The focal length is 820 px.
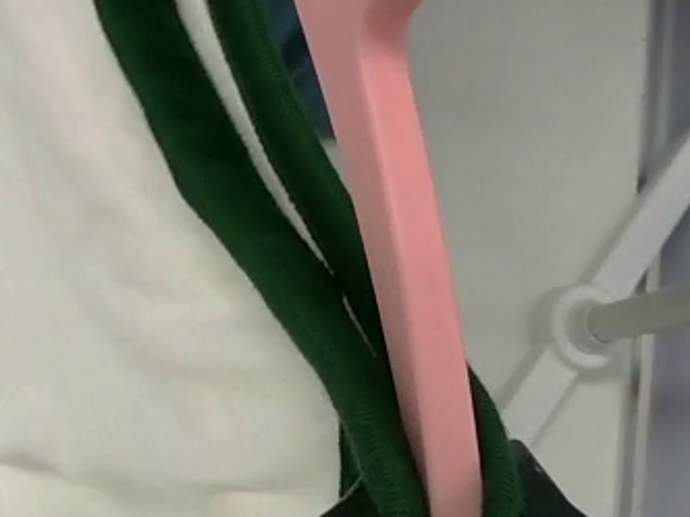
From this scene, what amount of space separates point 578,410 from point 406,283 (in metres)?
0.469

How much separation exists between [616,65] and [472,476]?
0.551m

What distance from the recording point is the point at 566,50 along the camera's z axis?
1.920 ft

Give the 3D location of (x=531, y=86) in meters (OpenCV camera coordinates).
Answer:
(0.131, -0.120, 0.573)

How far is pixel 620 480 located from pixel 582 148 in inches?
9.34

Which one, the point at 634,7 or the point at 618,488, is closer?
the point at 618,488

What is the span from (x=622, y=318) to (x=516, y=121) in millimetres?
165

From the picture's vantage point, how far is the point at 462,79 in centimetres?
56.2

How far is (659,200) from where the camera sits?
560 mm

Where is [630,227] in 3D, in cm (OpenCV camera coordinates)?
(19.9, -2.2, 55.4)

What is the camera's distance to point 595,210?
570mm

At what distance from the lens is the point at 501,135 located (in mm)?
562

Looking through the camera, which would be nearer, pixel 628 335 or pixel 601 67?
pixel 628 335

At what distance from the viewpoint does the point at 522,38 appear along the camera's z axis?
578 mm

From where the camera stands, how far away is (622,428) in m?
0.551

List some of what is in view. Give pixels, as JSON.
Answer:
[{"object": "pink hanger", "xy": [404, 260]}]

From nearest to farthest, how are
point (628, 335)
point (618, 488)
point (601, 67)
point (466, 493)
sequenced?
point (466, 493), point (628, 335), point (618, 488), point (601, 67)

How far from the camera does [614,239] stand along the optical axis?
1.838ft
